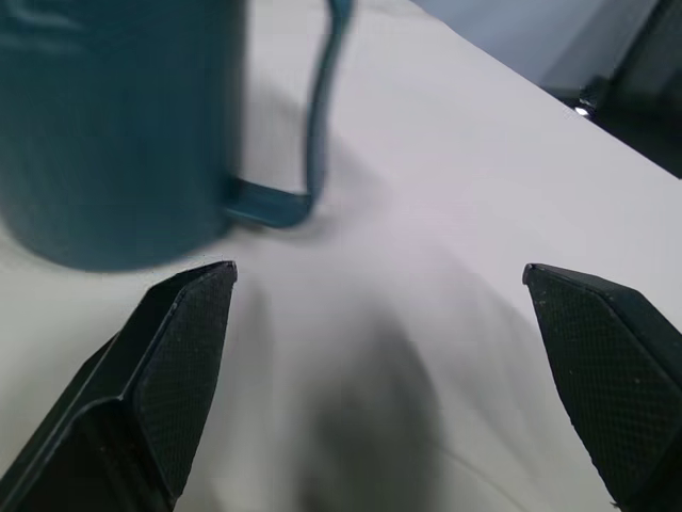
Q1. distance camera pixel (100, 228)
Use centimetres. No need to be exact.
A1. ~12 cm

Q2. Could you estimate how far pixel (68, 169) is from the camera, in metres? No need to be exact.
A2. ~0.10 m

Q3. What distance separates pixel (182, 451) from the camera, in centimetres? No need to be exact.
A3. ~7 cm

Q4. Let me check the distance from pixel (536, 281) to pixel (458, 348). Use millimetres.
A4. ~40 mm

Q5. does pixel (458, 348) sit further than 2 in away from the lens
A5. yes

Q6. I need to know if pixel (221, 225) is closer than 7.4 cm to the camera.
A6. no

